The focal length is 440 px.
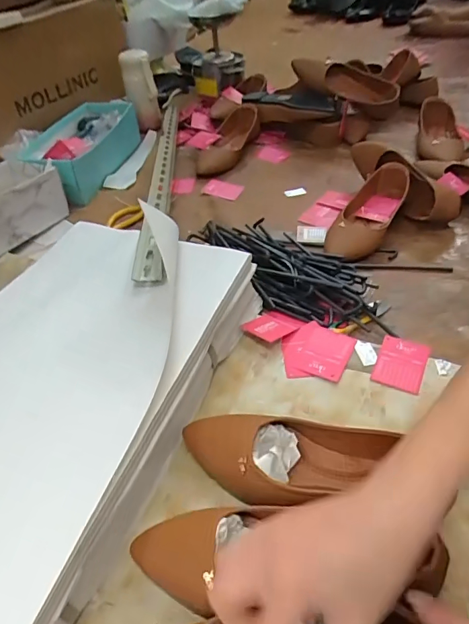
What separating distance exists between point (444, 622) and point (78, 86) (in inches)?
45.01

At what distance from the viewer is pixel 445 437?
0.993 feet

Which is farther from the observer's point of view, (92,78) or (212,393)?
(92,78)

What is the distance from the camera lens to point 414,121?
106.8cm

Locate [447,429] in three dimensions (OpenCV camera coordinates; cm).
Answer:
(14.6, 8.1, 30.6)

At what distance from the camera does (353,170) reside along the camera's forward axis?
865 mm

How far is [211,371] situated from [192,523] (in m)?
0.181

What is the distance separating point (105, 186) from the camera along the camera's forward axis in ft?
3.016

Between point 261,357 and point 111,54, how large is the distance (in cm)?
94.1

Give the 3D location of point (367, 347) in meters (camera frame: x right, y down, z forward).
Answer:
(0.161, 0.043, 0.537)

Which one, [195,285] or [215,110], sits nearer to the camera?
[195,285]

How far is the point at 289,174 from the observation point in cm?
90.9

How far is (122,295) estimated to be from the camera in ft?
1.660

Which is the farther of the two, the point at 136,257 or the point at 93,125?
the point at 93,125

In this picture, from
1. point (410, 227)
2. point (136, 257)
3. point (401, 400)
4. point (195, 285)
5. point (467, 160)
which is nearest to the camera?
point (401, 400)

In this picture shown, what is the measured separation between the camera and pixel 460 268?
0.653 metres

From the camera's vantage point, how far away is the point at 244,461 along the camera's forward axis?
0.397 m

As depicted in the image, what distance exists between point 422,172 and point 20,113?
797 mm

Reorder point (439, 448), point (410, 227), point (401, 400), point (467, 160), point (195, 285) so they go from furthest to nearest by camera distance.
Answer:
1. point (467, 160)
2. point (410, 227)
3. point (195, 285)
4. point (401, 400)
5. point (439, 448)

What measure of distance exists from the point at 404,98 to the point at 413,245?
0.547 meters

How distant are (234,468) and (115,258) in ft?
0.939

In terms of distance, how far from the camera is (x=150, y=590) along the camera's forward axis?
1.206 feet

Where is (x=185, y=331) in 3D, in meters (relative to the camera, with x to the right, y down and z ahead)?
(-0.069, 0.027, 0.623)
